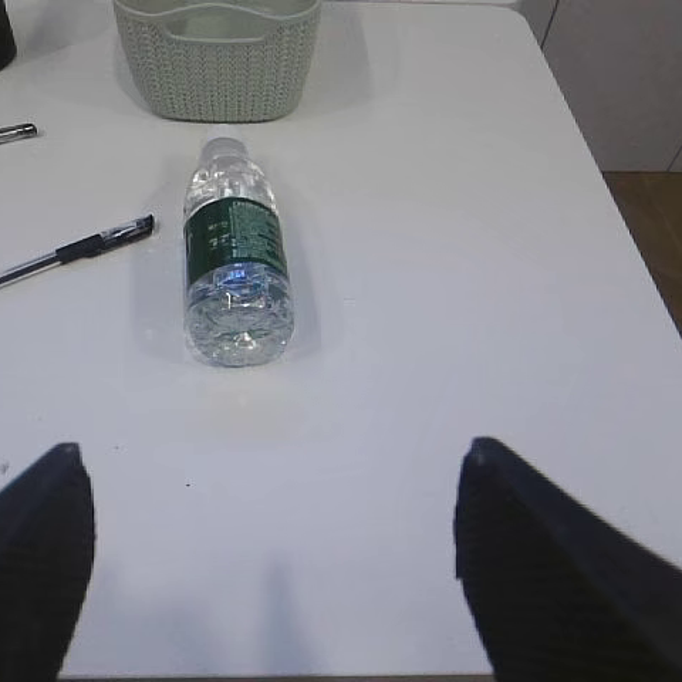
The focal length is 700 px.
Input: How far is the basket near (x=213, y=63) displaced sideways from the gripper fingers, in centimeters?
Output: left by 3.2 centimeters
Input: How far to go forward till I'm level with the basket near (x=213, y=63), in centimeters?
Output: around 42.6 centimeters
